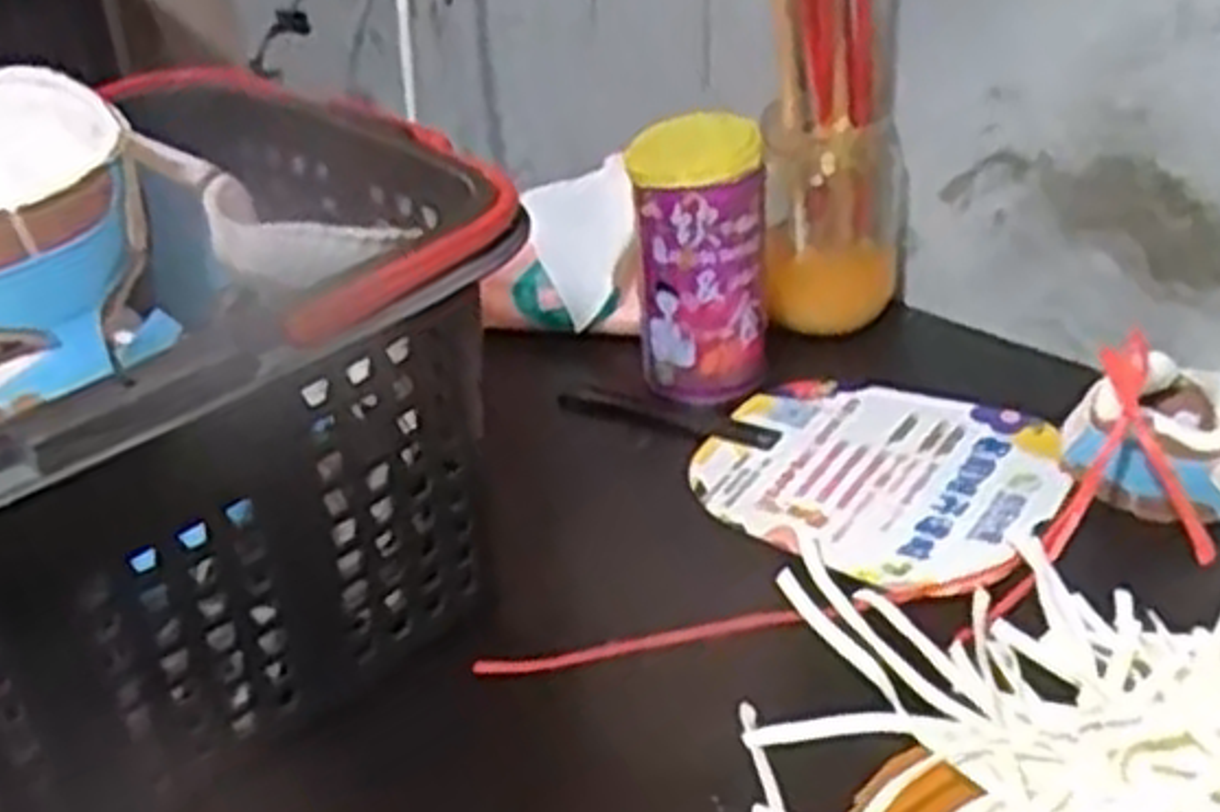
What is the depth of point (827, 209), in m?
0.716
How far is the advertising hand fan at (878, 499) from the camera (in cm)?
67.0
